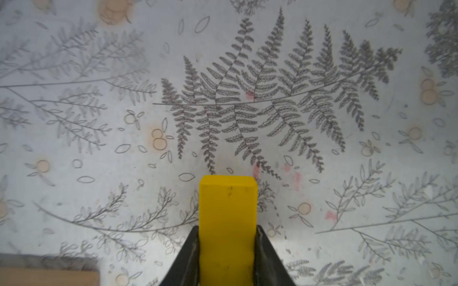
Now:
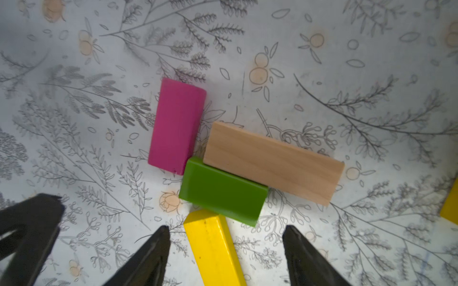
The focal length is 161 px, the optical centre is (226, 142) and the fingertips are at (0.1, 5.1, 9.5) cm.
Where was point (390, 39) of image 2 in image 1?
[107, 153]
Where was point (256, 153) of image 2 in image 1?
out of view
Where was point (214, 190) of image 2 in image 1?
out of view
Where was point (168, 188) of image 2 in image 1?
out of view
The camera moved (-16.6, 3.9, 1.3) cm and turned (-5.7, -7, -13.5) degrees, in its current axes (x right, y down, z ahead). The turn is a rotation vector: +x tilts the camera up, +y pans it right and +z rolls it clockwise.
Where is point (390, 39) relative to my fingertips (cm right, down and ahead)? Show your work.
Same point in image 1: (107, 153)
Lens distortion: small
Corrected for the turn = (107, 153) rotated by (5.7, 7, 13.5) degrees = (137, 113)
Parallax in x = 137 - 390 = -253 px
Pixels from centre = 137 - 226 = -89 px
Depth = (focal length × move right - pixels from centre × move ahead) / parallax = (161 × (-16.6) - (-89) × 1.3) / (-253) = (-2672.6 - (-115.7)) / (-253) = -2556.9 / (-253) = 10.1 cm
Right of the camera ≈ 10.3 cm
Down from the camera ≈ -6.1 cm
Offset = (right, down, depth) - fingertips = (10.3, -6.1, 10.1) - (0.1, 5.1, 9.5) = (10.2, -11.2, 0.6) cm
Between the fingers? no
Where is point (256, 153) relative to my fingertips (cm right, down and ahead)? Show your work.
Same point in image 1: out of view, so can't triangulate
Depth by eye ≈ 10.9 cm
Right of the camera = (x - centre x) × depth / focal length = (256 - 226) × 10.9 / 161 = 2.0 cm
Down from the camera = (y - centre y) × depth / focal length = (153 - 142) × 10.9 / 161 = 0.7 cm
Offset = (right, down, depth) - fingertips = (2.0, 0.7, 10.9) - (0.1, 5.1, 9.5) = (1.9, -4.4, 1.4) cm
Between the fingers? no
